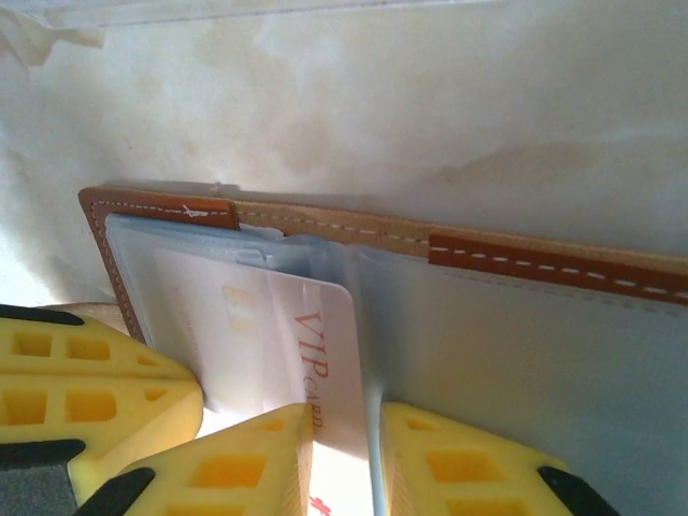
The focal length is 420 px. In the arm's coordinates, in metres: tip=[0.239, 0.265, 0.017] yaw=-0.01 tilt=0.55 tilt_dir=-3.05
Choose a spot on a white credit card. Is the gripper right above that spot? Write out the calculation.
White credit card: pixel (271, 339)
Where the gripper would land: (347, 422)
Offset right in the image ≈ -0.017 m
Offset up in the image ≈ 0.019 m
Image right, in the arm's axes = (cos(yaw), sin(yaw)) = (cos(-0.01), sin(-0.01)) = (1.000, -0.010)
Image up, in the arm's axes = (-sin(yaw), cos(yaw)) = (0.010, 1.000)
Move = offset right * image right + offset up * image up = -0.017 * (1.000, -0.010) + 0.019 * (0.010, 1.000) = (-0.017, 0.019) m
Target = tip + move = (0.239, 0.265) + (-0.017, 0.019) = (0.222, 0.284) m
Length of the move = sqrt((-0.017)^2 + 0.019^2) = 0.025 m
Lined up (within 0.02 m)? 0.025 >= 0.02, so no
